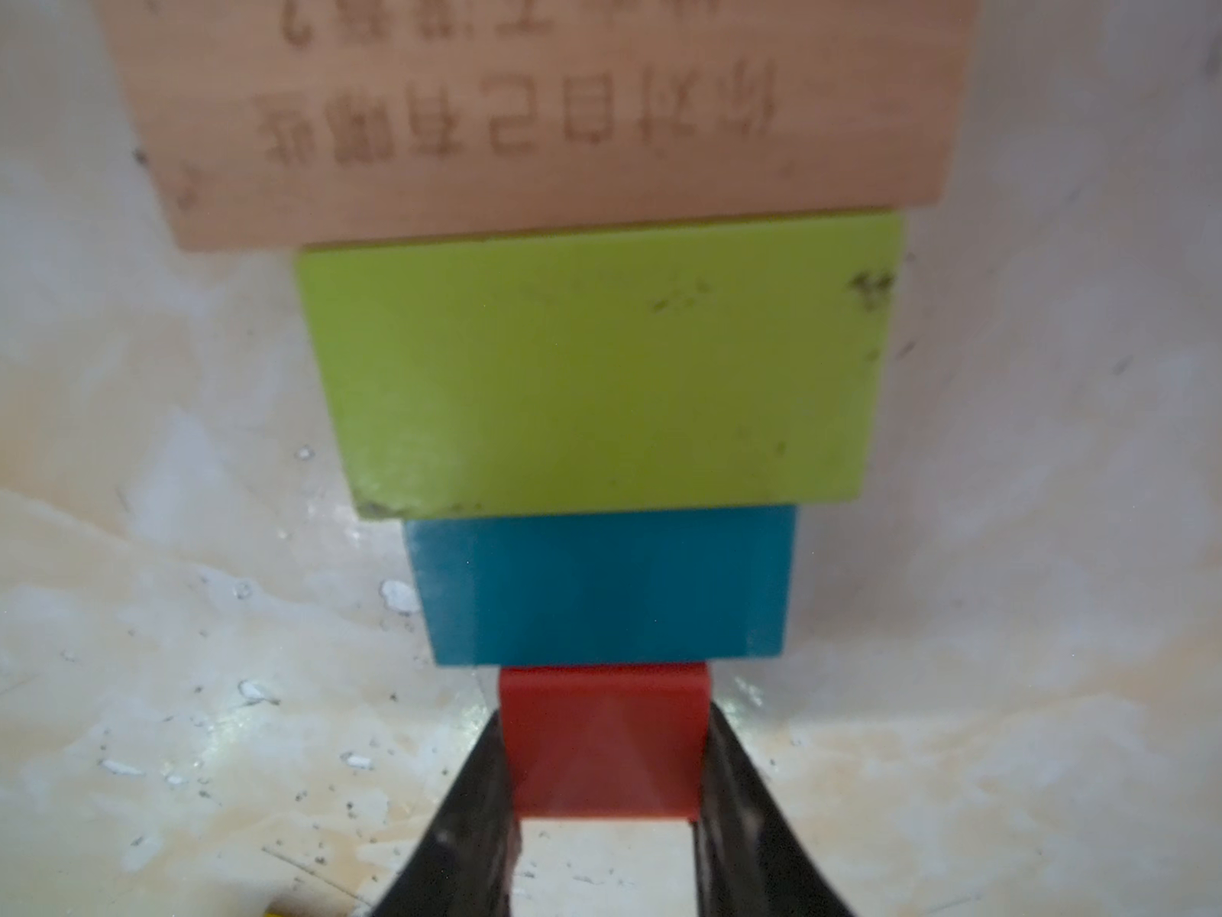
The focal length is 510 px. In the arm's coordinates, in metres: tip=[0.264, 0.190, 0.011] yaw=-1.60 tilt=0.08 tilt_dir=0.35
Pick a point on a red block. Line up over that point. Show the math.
Red block: pixel (604, 753)
Where the gripper would land: (606, 736)
Offset right in the image ~ 0.001 m
Offset up in the image ~ 0.013 m, ignoring height (the point only appears below the landing spot because of the viewpoint)
Image right, in the arm's axes = (cos(yaw), sin(yaw)) = (cos(-1.60), sin(-1.60)) = (-0.029, -1.000)
Image up, in the arm's axes = (-sin(yaw), cos(yaw)) = (1.000, -0.029)
Move = offset right * image right + offset up * image up = 0.001 * (-0.029, -1.000) + 0.013 * (1.000, -0.029) = (0.013, -0.001) m
Target = tip + move = (0.264, 0.190) + (0.013, -0.001) = (0.277, 0.189) m
Distance to move = sqrt(0.013**2 + (-0.001)**2) = 0.013 m
Lined up to begin with (within 0.02 m)? 0.013 < 0.02, so yes
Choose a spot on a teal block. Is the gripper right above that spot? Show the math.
Teal block: pixel (601, 587)
Where the gripper would land: (606, 736)
Offset right in the image ~ 0.000 m
Offset up in the image ~ 0.041 m
Image right, in the arm's axes = (cos(yaw), sin(yaw)) = (cos(-1.60), sin(-1.60)) = (-0.029, -1.000)
Image up, in the arm's axes = (-sin(yaw), cos(yaw)) = (1.000, -0.029)
Move = offset right * image right + offset up * image up = 0.000 * (-0.029, -1.000) + 0.041 * (1.000, -0.029) = (0.041, -0.001) m
Target = tip + move = (0.264, 0.190) + (0.041, -0.001) = (0.305, 0.189) m
Distance to move = sqrt(0.041**2 + (-0.001)**2) = 0.041 m
Lined up (within 0.02 m)? 0.041 >= 0.02, so no
